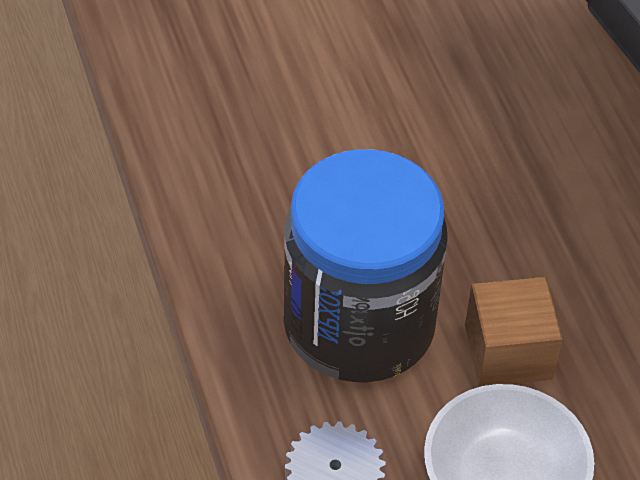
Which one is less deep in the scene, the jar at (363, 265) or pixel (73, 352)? the jar at (363, 265)
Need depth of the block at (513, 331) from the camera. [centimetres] 80.0 centimetres
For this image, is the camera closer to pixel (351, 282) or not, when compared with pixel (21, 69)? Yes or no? yes
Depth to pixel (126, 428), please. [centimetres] 151.6 centimetres
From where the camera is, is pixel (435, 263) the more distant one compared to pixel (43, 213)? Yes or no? no
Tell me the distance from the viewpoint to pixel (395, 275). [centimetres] 75.7 centimetres
